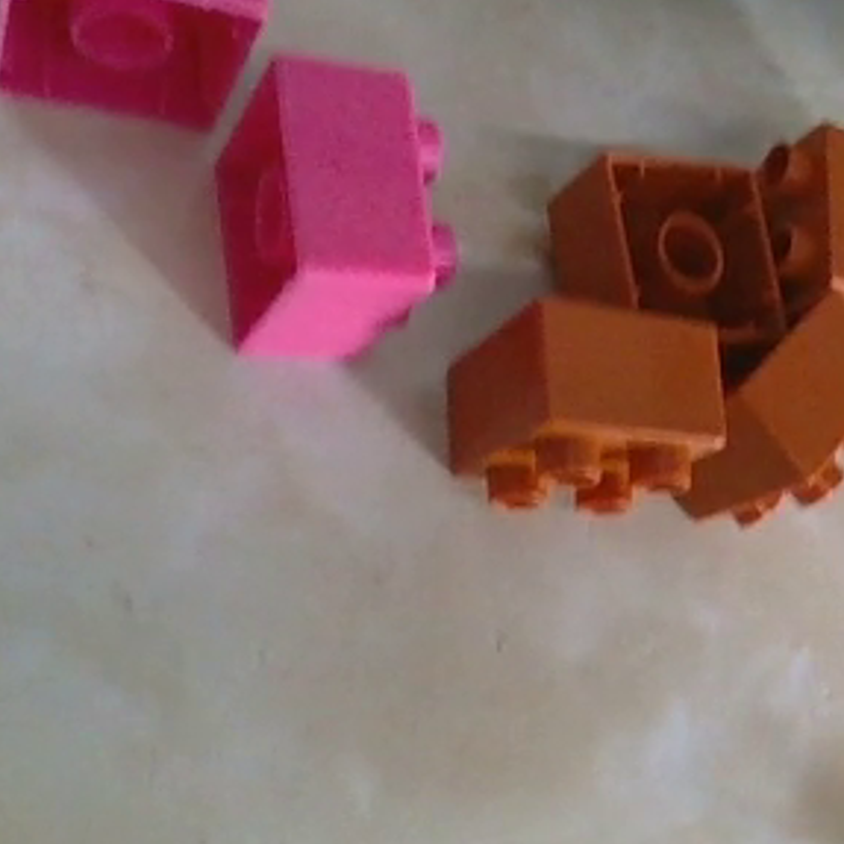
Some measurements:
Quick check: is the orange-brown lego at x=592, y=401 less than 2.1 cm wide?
no
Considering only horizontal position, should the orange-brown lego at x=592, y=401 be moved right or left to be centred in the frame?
left
